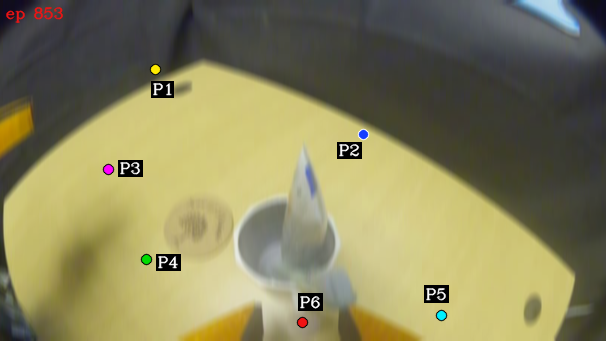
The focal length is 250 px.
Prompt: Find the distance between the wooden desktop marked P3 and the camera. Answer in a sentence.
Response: The distance between the lens and the wooden desktop marked P3 is 11.6 inches.

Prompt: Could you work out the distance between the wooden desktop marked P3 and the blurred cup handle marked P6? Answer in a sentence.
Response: The estimated distance from the blurred cup handle marked P6 to the wooden desktop marked P3 is 14.8 inches.

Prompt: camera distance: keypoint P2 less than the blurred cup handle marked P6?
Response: no

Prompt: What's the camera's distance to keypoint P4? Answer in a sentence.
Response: In this image, the depth of keypoint P4 is roughly 8.1 inches.

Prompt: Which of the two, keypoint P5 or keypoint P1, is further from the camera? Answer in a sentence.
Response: As for keypoint P5 and keypoint P1, the farther away is keypoint P1.

